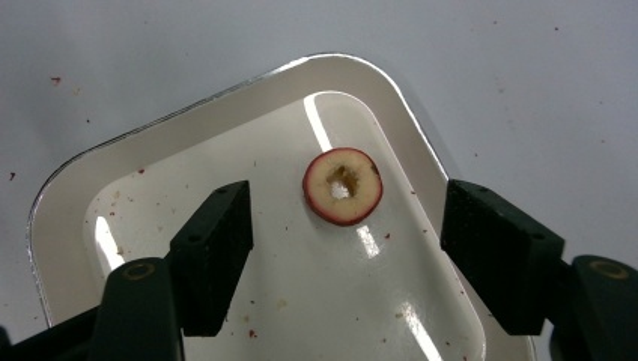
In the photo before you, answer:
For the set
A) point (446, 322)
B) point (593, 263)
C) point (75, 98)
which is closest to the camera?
point (593, 263)

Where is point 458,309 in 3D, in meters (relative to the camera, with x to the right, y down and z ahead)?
(0.055, 0.051, 0.127)

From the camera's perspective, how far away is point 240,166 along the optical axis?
0.456 feet

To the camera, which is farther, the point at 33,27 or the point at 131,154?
the point at 33,27

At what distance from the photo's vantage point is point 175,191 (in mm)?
137

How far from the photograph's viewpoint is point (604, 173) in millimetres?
139

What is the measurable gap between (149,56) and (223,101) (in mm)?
53

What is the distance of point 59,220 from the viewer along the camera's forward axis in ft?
0.418

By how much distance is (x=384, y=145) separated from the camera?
0.458 ft

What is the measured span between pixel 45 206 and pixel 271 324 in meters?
0.097

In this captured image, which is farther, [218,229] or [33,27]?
[33,27]

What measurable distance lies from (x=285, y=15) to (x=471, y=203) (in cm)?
12.4

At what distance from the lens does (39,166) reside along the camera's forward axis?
0.470ft

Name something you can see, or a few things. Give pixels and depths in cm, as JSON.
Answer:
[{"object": "tray", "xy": [66, 226], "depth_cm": 13.0}]

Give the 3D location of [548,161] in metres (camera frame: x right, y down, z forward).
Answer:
(0.099, -0.008, 0.140)

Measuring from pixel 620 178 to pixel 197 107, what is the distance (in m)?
0.178

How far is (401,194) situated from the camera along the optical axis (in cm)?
13.5

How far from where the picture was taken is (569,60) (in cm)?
14.8
